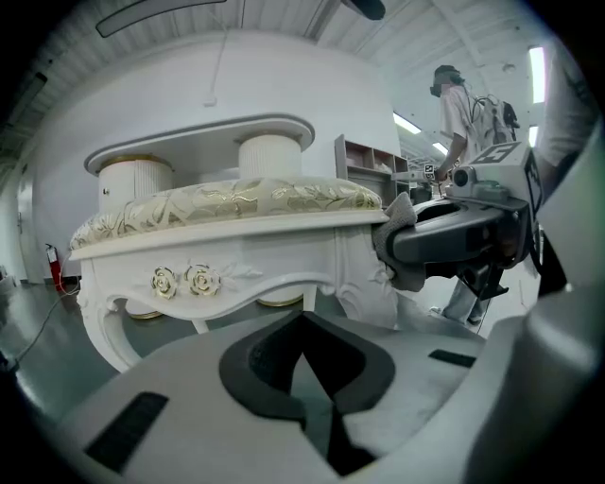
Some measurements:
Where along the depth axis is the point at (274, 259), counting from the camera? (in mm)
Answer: It's 107 mm away.
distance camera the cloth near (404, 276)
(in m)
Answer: I'd say 0.113 m.
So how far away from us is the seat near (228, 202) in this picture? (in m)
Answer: Estimated at 0.087 m.
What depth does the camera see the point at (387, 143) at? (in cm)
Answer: 121.8 cm, roughly.
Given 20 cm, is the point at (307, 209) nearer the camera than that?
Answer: Yep.
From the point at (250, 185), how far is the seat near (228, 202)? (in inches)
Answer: About 0.8 in apart.
